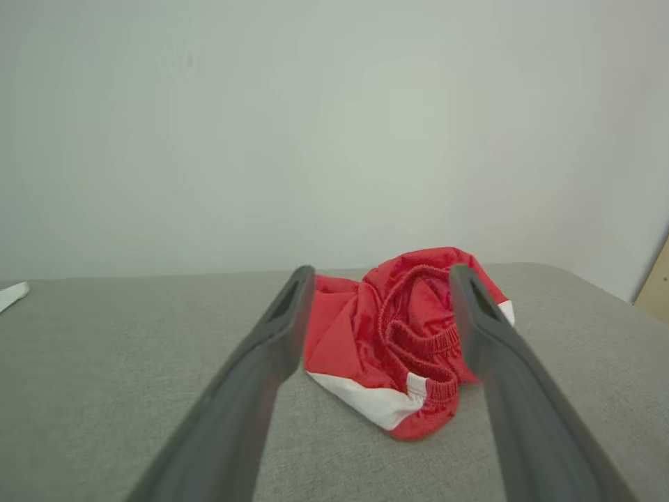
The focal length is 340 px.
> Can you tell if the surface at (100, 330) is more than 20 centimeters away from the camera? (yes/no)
yes
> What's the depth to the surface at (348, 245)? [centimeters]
The camera is 69.8 centimeters from the surface at (348, 245).
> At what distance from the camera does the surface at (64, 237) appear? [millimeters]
Maybe 557 millimeters.
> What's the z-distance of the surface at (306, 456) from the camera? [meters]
Somewhere near 0.212 meters.
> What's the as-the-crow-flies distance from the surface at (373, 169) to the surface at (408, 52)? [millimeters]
They're about 212 millimeters apart.
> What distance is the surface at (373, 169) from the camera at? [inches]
I'd say 25.5 inches.
